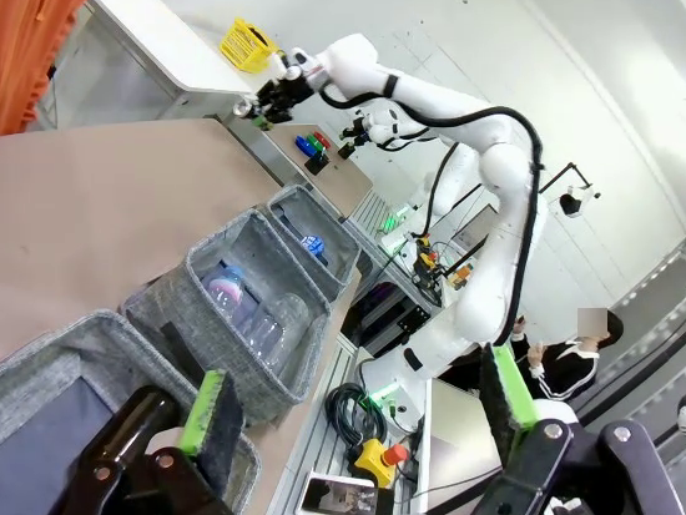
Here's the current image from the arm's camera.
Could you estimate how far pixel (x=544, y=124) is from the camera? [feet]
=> about 10.3ft
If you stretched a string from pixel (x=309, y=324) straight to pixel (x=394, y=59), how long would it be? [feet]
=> about 9.8ft
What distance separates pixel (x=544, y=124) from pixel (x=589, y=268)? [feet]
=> about 4.1ft
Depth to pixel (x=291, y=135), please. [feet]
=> about 7.6ft
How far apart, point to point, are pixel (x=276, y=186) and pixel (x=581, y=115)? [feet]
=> about 9.5ft
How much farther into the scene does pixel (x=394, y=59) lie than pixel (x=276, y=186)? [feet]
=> about 6.7ft
